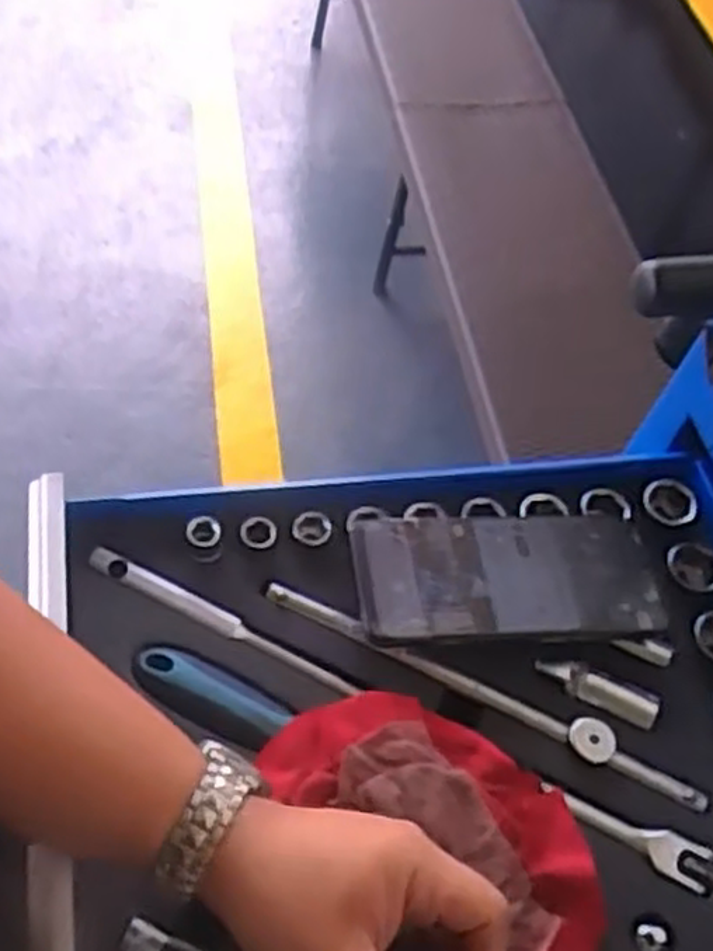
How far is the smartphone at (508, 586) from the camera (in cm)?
52.2
